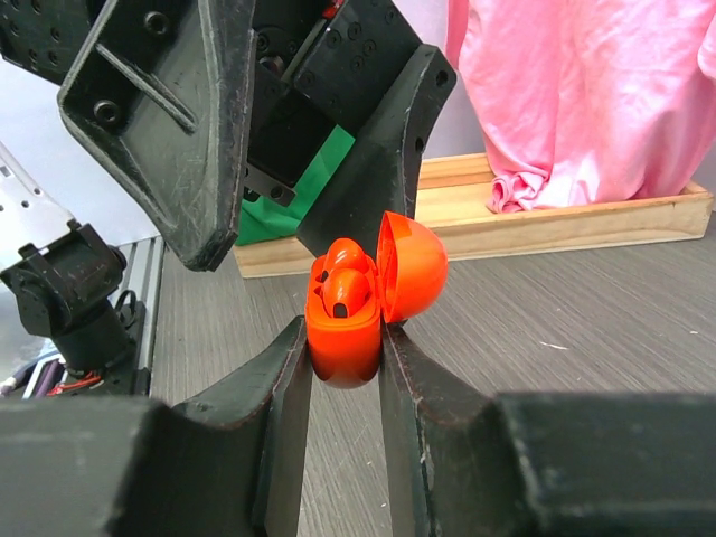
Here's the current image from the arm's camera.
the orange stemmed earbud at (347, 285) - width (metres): 0.013
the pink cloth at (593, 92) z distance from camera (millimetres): 501
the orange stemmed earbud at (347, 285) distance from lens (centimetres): 11.6
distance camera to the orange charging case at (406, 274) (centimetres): 10.9
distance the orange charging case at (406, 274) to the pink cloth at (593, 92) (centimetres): 51.6
